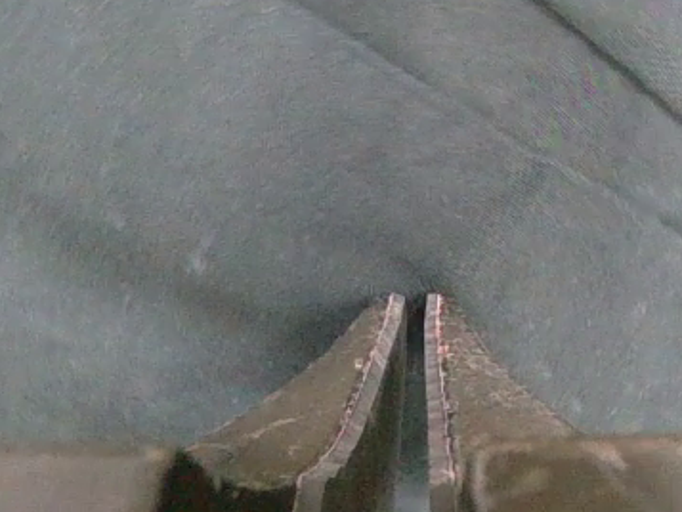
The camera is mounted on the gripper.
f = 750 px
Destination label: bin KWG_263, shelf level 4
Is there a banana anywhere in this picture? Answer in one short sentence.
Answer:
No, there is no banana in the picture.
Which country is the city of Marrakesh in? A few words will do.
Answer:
Morocco
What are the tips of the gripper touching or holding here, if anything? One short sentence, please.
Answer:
The tips appear to be pressed up against a grey-blue fabric.
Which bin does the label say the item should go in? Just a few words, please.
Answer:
Bin KWG_263
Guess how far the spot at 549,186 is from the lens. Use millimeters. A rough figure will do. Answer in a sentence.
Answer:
The estimated depth of the spot at 549,186 from the camera is 141 mm.
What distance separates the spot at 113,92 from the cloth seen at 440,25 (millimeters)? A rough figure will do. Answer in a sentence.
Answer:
The 3D distance between the spot at 113,92 and the cloth seen at 440,25 comes to 60 mm.
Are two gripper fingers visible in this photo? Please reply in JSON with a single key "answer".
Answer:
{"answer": "yes"}
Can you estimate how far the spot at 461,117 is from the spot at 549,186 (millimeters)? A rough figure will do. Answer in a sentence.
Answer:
From the spot at 549,186 to the spot at 461,117 it is 22 mm.
